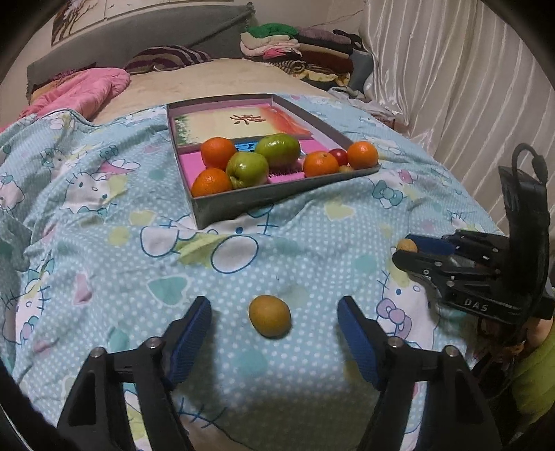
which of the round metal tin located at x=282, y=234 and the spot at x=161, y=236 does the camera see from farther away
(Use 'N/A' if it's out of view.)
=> N/A
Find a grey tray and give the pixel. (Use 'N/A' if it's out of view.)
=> x=243, y=205
